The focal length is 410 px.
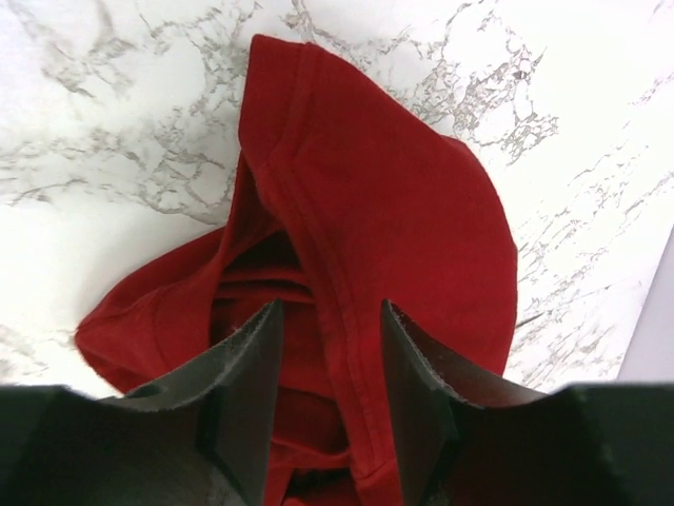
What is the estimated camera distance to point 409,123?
0.504 ft

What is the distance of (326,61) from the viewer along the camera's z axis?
14.7 centimetres

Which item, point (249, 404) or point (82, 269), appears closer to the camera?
point (249, 404)

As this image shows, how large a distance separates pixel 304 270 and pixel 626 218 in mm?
335

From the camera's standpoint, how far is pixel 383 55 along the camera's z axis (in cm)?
18.7

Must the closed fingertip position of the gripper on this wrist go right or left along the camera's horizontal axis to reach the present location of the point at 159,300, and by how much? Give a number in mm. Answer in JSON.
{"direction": "left", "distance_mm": 61}

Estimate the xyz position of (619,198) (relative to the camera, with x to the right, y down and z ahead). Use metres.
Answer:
(0.234, -0.045, 0.336)

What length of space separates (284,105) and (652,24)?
282 millimetres

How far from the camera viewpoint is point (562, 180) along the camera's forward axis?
288 mm

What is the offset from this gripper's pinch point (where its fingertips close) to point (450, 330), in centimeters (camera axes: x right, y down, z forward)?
(4.8, 1.0, 1.5)

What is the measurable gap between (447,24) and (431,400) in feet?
0.623

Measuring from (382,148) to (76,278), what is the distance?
128 mm

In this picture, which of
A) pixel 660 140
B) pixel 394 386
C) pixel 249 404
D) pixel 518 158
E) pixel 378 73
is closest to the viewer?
pixel 249 404

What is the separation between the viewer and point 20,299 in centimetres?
15.2

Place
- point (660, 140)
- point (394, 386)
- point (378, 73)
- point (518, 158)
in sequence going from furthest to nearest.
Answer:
point (660, 140)
point (518, 158)
point (378, 73)
point (394, 386)

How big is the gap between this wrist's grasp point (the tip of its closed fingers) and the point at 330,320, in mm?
4

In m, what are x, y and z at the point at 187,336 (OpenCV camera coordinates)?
(-0.053, 0.030, 0.148)

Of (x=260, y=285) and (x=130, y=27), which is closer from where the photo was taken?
(x=130, y=27)

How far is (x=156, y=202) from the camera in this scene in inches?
6.41

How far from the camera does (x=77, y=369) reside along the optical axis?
0.562 ft

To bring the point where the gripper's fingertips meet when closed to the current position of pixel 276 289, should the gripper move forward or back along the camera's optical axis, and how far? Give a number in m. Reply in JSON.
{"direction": "forward", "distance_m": 0.030}

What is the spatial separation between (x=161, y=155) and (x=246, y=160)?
0.114ft

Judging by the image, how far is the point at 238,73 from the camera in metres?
0.160

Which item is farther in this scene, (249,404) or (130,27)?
(130,27)

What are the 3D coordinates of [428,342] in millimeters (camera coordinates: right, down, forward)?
(23, 22, 103)

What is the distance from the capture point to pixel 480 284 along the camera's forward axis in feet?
0.549

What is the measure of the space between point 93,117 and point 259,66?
6.1 centimetres
